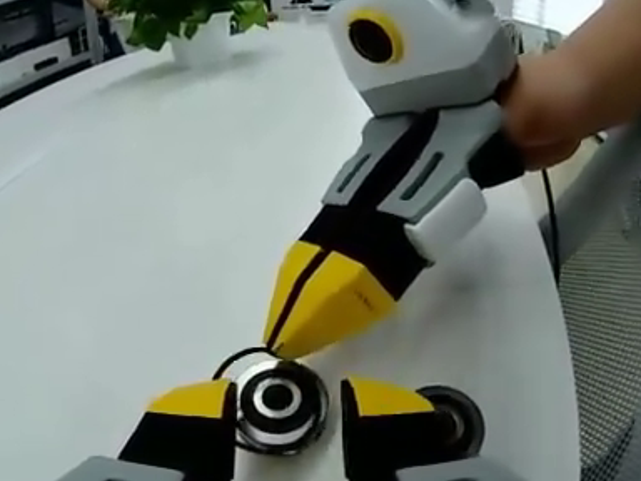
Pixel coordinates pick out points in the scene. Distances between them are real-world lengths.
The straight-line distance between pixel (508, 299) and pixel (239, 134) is 31.5 cm.
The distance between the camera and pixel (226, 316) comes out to 18.6 cm.
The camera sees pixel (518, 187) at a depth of 30.2 cm.
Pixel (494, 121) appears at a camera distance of 12.2 cm.
